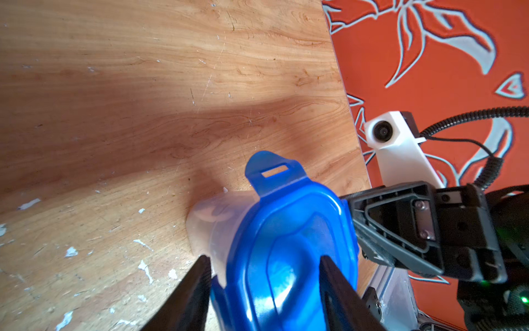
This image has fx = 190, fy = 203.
1. how about the blue lid near [296, 226], up or down from the tool axis in the gripper cam? Tell me briefly.
Should be up.
2. Is the blue lid near [296, 226] leftward or rightward of the gripper? Answer in a sentence.
I'd say right.
3. i need the depth for the blue lid near [296, 226]
A rough figure will do. Answer in a sentence.
That's 9 cm.
